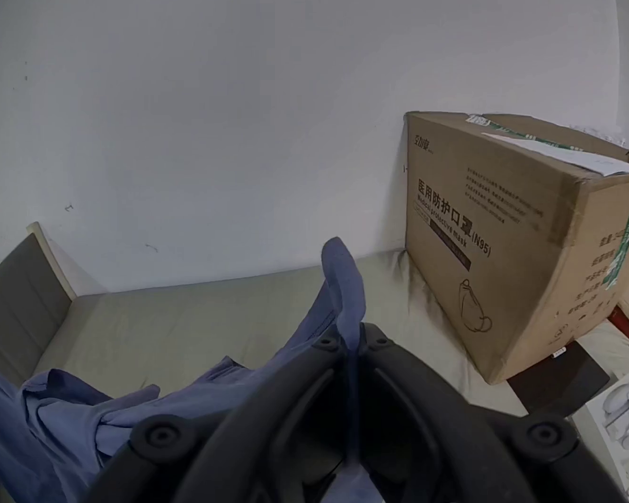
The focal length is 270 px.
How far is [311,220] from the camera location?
2.895 ft

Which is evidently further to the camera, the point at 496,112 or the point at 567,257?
the point at 496,112

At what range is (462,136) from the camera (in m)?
0.47

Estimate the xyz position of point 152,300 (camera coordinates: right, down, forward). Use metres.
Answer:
(-0.605, 0.196, 0.890)

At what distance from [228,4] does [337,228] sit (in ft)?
2.55

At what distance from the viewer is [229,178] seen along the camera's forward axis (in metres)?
0.78

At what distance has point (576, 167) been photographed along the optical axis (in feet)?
0.78

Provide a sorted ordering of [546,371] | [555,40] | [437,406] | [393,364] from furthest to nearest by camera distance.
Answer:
[555,40]
[546,371]
[393,364]
[437,406]

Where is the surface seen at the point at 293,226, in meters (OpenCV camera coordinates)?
(-0.071, -0.082, 0.888)

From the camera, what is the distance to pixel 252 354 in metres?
0.68

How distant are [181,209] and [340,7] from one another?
0.78 m

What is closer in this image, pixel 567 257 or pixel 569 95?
pixel 567 257

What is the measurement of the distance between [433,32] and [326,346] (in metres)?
0.88

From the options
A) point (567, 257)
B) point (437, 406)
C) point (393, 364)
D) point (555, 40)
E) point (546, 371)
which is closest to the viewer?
point (437, 406)

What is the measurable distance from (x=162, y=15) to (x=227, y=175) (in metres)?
0.54

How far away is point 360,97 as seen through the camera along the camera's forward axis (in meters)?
0.67

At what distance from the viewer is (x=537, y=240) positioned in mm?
313

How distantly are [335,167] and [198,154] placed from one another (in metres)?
0.42

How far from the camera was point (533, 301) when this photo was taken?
0.34 m

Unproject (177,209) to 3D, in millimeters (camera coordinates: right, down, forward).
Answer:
(-455, -124, 816)

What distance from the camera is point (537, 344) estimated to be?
16.05 inches

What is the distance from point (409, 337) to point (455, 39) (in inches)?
35.16
